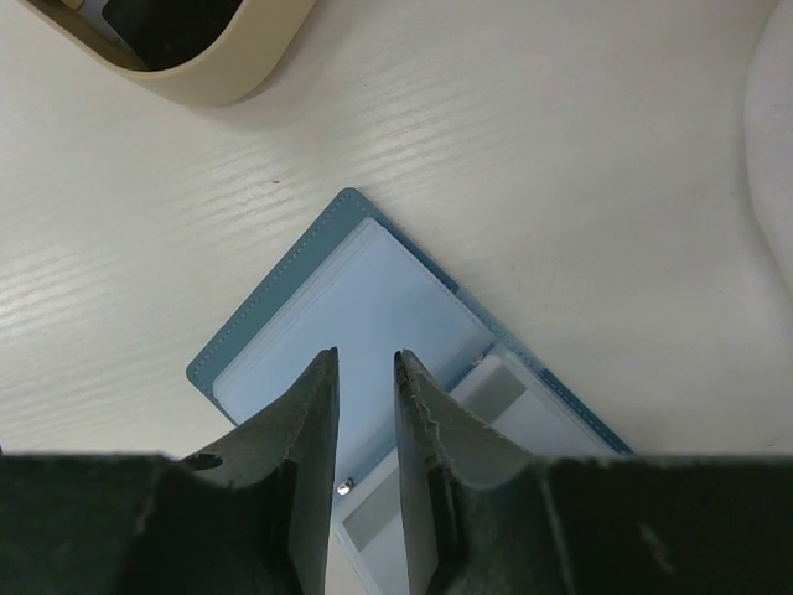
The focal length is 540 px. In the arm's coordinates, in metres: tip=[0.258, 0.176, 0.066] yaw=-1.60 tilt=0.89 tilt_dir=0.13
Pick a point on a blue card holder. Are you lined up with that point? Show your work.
Blue card holder: pixel (356, 294)
Spot straight below the gripper: (397, 341)
Gap right in the picture ≈ -0.014 m
Gap up in the picture ≈ 0.018 m
Picture right, in the arm's axes = (cos(yaw), sin(yaw)) = (cos(-1.60), sin(-1.60)) = (-0.029, -1.000)
Picture up, in the arm's axes = (-sin(yaw), cos(yaw)) = (1.000, -0.029)
Move = gap right · picture right + gap up · picture up = -0.014 · (-0.029, -1.000) + 0.018 · (1.000, -0.029) = (0.018, 0.013) m
New position = tip + move = (0.258, 0.176) + (0.018, 0.013) = (0.276, 0.189) m
Length of the move = √(0.018² + 0.013²) = 0.022 m
Lined up (within 0.02 m)? 0.022 ≥ 0.02, so no
